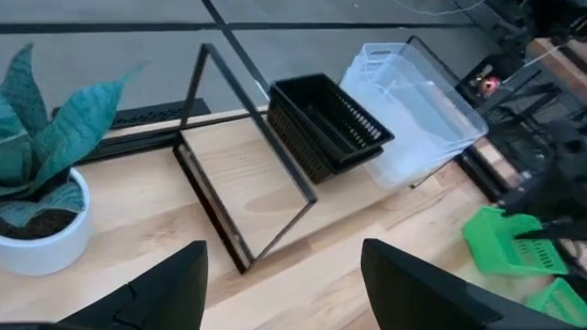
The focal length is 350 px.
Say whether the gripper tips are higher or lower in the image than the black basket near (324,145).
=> lower
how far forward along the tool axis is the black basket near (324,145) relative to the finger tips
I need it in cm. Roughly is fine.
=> 34 cm
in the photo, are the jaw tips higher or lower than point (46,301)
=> higher
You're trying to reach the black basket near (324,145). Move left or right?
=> right
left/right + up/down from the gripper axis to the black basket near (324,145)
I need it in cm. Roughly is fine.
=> right by 8 cm, down by 4 cm
